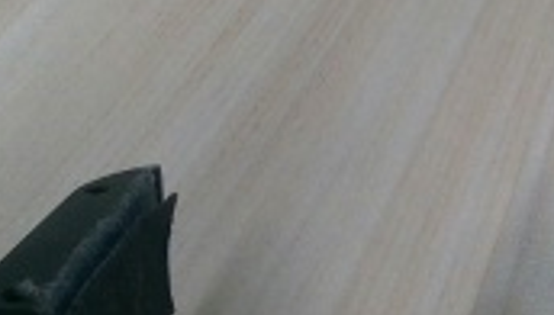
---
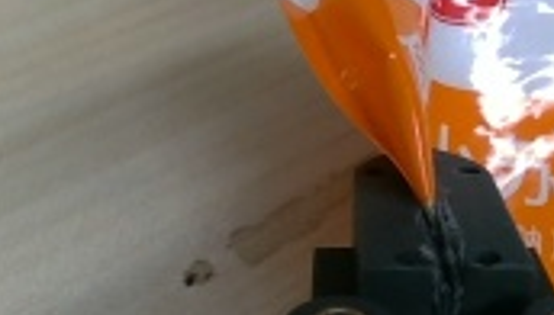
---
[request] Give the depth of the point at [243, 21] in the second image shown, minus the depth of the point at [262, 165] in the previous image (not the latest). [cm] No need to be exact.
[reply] 3 cm
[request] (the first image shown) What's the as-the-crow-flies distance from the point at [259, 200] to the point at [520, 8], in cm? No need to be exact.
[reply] 8 cm
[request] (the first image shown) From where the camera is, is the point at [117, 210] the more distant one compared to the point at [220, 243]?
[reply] No
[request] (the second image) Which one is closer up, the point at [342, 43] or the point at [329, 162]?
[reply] The point at [342, 43]
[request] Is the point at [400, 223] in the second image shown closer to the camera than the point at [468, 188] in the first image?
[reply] Yes
